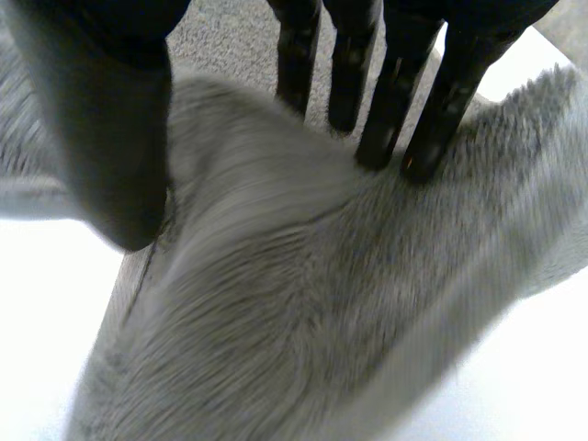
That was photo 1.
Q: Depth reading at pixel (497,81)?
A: 0.360 m.
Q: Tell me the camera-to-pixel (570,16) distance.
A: 0.480 m.
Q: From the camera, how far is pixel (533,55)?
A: 0.434 m.
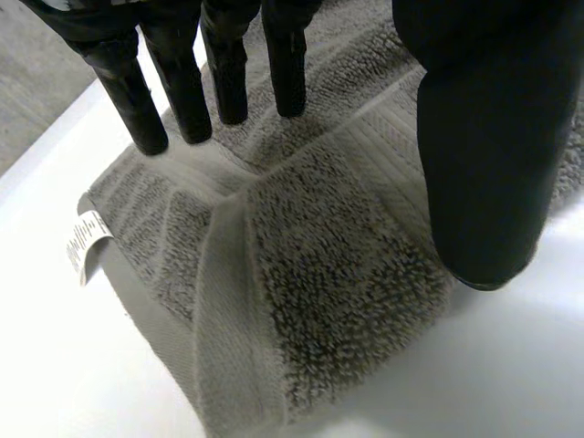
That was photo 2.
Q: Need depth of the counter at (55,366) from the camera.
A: 0.210 m.
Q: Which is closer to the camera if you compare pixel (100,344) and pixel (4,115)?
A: Pixel (100,344).
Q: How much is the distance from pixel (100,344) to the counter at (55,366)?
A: 0.040 m.
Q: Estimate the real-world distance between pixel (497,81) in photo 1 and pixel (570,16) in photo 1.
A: 0.243 m.
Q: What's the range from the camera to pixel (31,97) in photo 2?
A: 0.602 m.
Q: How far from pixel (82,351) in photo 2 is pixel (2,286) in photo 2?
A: 0.178 m.
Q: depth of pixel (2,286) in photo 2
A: 0.315 m.
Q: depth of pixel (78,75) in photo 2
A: 0.648 m.
